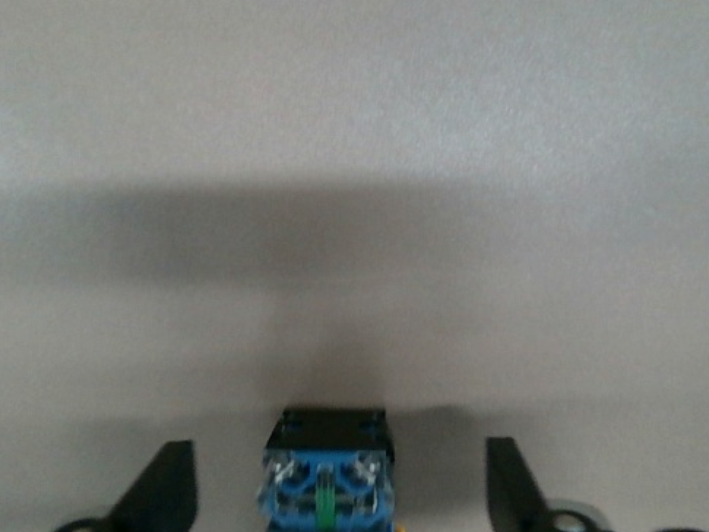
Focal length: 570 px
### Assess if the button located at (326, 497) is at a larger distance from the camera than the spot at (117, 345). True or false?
false

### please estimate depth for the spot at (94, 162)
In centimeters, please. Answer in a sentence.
The spot at (94, 162) appears at a camera distance of 16.1 centimeters.

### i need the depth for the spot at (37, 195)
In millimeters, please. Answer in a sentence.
The depth of the spot at (37, 195) is 163 millimeters.

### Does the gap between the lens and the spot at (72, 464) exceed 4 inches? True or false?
true

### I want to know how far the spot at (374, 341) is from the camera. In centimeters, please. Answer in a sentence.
The spot at (374, 341) appears at a camera distance of 16.5 centimeters.

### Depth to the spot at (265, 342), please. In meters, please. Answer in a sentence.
The spot at (265, 342) lies at roughly 0.167 meters from the camera.

